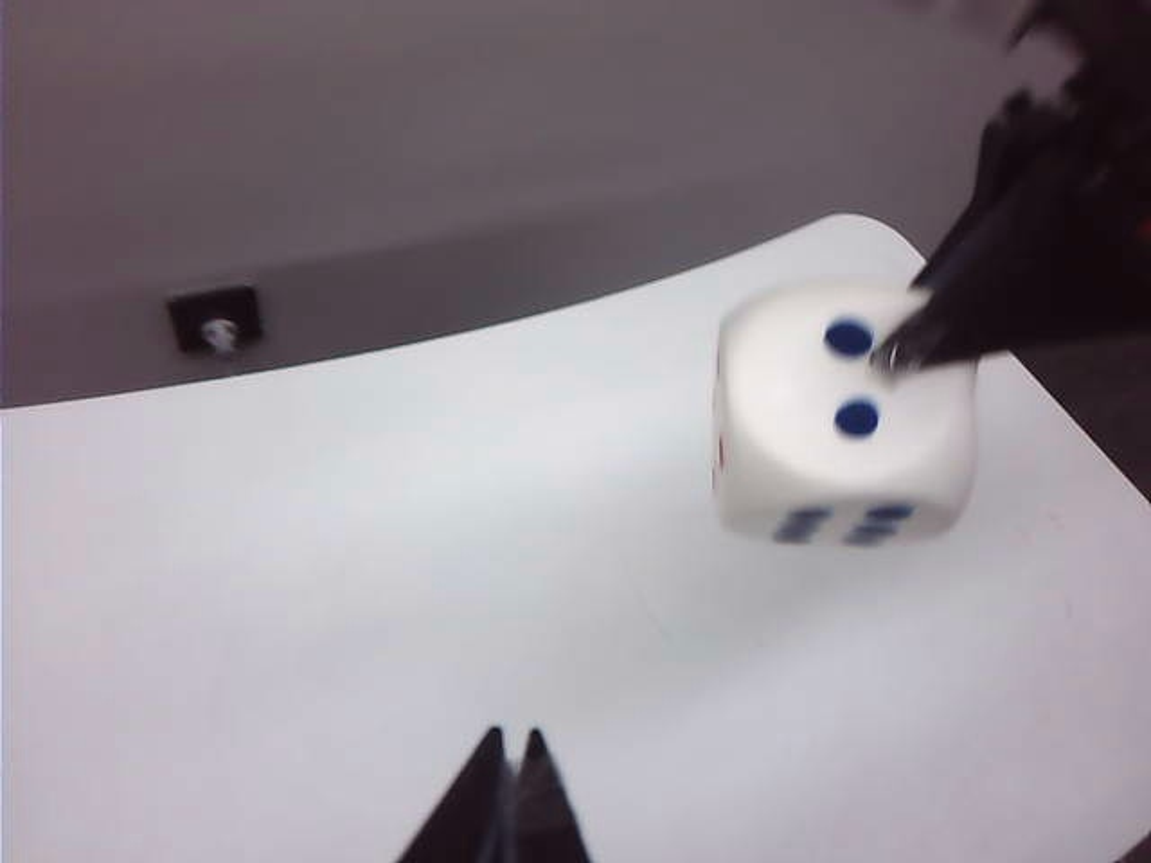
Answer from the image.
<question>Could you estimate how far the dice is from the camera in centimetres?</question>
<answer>25.7 cm</answer>
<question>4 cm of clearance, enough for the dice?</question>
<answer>no</answer>
